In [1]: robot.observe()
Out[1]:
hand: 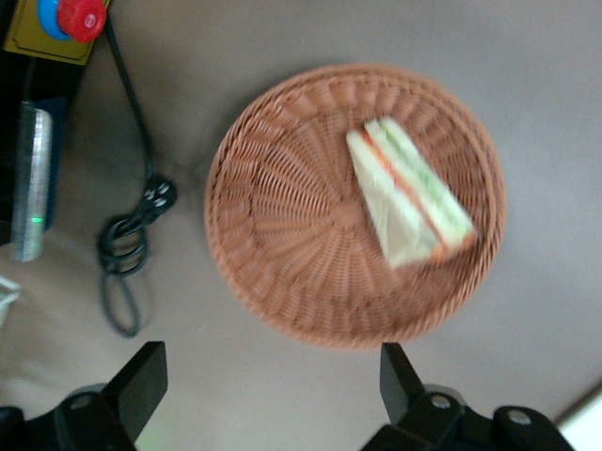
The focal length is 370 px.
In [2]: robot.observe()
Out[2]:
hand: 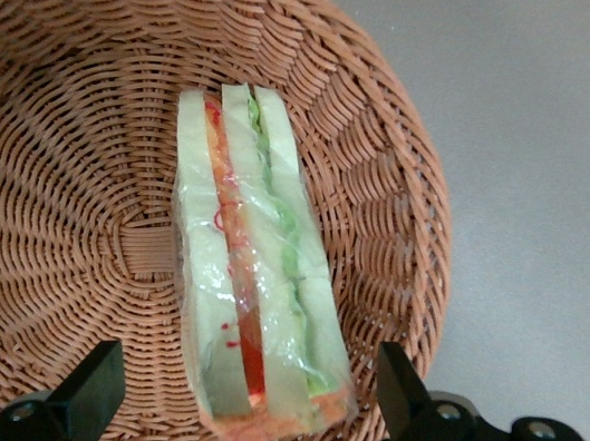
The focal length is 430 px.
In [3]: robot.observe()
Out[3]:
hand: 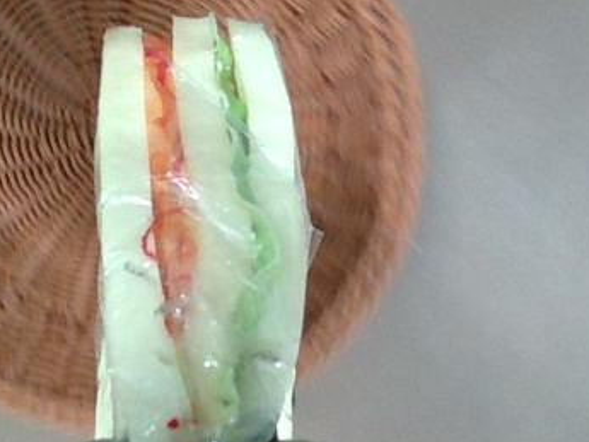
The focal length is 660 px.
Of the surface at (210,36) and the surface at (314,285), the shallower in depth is the surface at (210,36).
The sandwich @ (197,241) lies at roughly 13.1 cm from the camera.
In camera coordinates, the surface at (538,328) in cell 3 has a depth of 37.7 cm.
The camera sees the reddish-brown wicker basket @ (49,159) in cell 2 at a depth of 22.7 cm.
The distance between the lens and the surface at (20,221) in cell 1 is 33.4 cm.
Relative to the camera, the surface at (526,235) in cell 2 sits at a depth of 25.2 cm.
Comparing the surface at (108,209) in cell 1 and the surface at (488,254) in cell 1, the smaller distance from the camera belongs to the surface at (488,254) in cell 1.
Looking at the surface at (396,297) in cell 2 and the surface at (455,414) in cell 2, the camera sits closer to the surface at (455,414) in cell 2.
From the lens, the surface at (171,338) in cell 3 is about 12.4 cm away.
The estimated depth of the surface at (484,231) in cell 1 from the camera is 35.7 cm.
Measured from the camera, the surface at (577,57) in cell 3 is 33.7 cm away.
